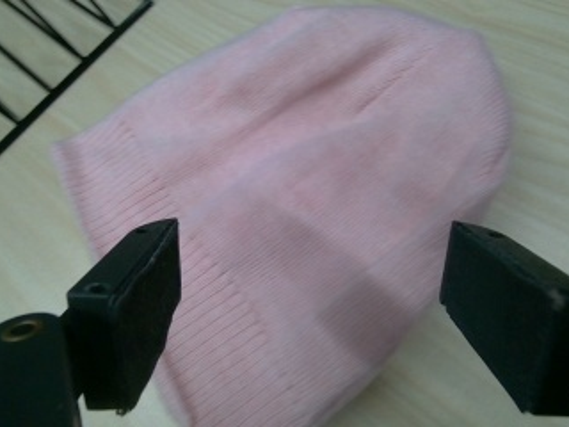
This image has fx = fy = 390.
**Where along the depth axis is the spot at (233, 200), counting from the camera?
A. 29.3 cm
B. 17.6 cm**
B.

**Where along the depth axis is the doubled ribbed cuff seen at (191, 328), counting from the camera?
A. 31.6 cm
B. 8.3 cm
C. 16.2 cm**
C.

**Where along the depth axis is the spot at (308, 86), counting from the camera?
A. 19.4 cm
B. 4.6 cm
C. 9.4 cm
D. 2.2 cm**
A.

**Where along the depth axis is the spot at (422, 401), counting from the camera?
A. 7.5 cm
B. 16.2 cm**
B.

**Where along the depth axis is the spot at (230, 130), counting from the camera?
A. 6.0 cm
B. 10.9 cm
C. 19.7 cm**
C.

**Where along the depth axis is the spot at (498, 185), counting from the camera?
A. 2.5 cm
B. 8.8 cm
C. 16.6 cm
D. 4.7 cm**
C.

